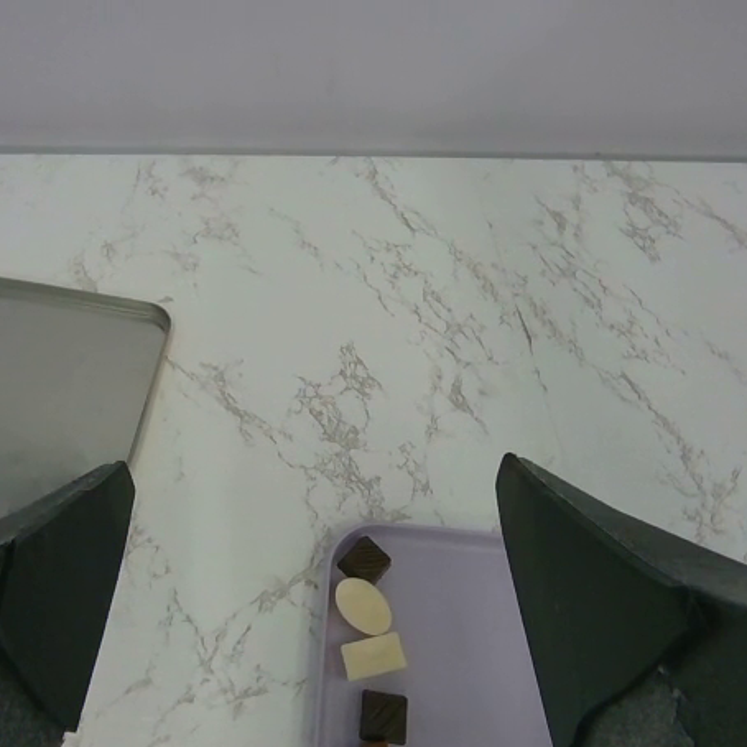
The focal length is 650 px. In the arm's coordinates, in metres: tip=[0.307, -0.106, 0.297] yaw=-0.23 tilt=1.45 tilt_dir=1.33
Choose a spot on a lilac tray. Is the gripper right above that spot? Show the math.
Lilac tray: at (479, 736)
Where the gripper would land: (269, 678)
Gap right in the picture ≈ 0.125 m
Gap up in the picture ≈ -0.030 m
Picture right, in the arm's axes = (cos(yaw), sin(yaw)) = (cos(-0.23), sin(-0.23)) = (0.974, -0.228)
Picture up, in the arm's axes = (-sin(yaw), cos(yaw)) = (0.228, 0.974)
Move = gap right × picture right + gap up × picture up = 0.125 × (0.974, -0.228) + (-0.030) × (0.228, 0.974) = (0.115, -0.058) m
New position = tip + move = (0.307, -0.106) + (0.115, -0.058) = (0.422, -0.164) m
Length of the move = √(0.115² + (-0.058)²) = 0.129 m
Lined up (within 0.02 m)? 0.129 ≥ 0.02, so no
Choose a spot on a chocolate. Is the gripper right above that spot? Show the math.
Chocolate: at (366, 560)
Where the gripper would land: (269, 678)
Gap right in the picture ≈ 0.059 m
Gap up in the picture ≈ 0.069 m
Picture right, in the arm's axes = (cos(yaw), sin(yaw)) = (cos(-0.23), sin(-0.23)) = (0.974, -0.228)
Picture up, in the arm's axes = (-sin(yaw), cos(yaw)) = (0.228, 0.974)
Move = gap right × picture right + gap up × picture up = 0.059 × (0.974, -0.228) + 0.069 × (0.228, 0.974) = (0.073, 0.054) m
New position = tip + move = (0.307, -0.106) + (0.073, 0.054) = (0.380, -0.052) m
Length of the move = √(0.073² + 0.054²) = 0.091 m
Lined up (within 0.02 m)? 0.091 ≥ 0.02, so no
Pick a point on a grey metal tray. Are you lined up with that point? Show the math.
Grey metal tray: at (15, 387)
Where the gripper would land: (269, 678)
Gap right in the picture ≈ -0.193 m
Gap up in the picture ≈ 0.193 m
Picture right, in the arm's axes = (cos(yaw), sin(yaw)) = (cos(-0.23), sin(-0.23)) = (0.974, -0.228)
Picture up, in the arm's axes = (-sin(yaw), cos(yaw)) = (0.228, 0.974)
Move = gap right × picture right + gap up × picture up = -0.193 × (0.974, -0.228) + 0.193 × (0.228, 0.974) = (-0.144, 0.232) m
New position = tip + move = (0.307, -0.106) + (-0.144, 0.232) = (0.163, 0.126) m
Length of the move = √((-0.144)² + 0.232²) = 0.273 m
Lined up (within 0.02 m)? 0.273 ≥ 0.02, so no
